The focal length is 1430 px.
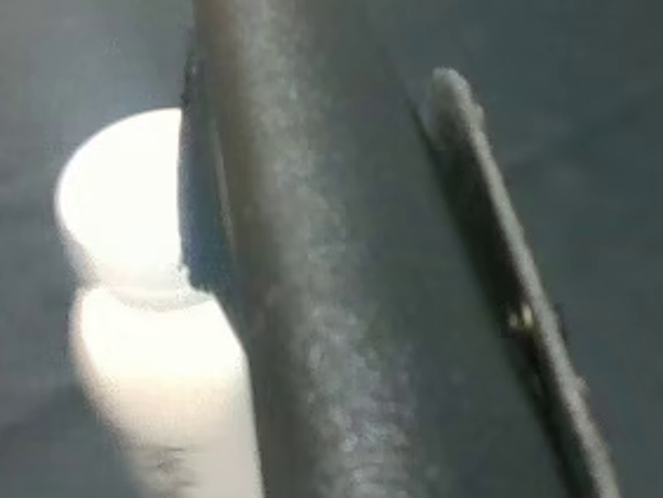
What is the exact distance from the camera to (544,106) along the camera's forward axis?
19.76 inches

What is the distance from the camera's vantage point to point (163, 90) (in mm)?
520

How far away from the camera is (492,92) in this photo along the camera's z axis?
1.666 feet

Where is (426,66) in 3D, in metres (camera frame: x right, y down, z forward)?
(0.034, -0.066, 0.517)

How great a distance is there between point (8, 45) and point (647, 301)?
0.252m

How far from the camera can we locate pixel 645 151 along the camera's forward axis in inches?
19.10

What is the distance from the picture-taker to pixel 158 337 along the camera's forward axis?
297 mm

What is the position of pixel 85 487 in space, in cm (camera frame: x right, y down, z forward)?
(-7.0, 6.9, 42.0)

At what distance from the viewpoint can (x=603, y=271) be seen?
45.4cm

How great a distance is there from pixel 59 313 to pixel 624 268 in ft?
0.588

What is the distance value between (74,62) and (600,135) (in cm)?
19.1

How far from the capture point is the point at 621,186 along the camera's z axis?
1.562ft

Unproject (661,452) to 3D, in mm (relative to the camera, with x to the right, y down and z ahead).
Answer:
(96, 59, 411)

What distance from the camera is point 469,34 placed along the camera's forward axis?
0.527m

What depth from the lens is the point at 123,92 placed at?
1.704 feet
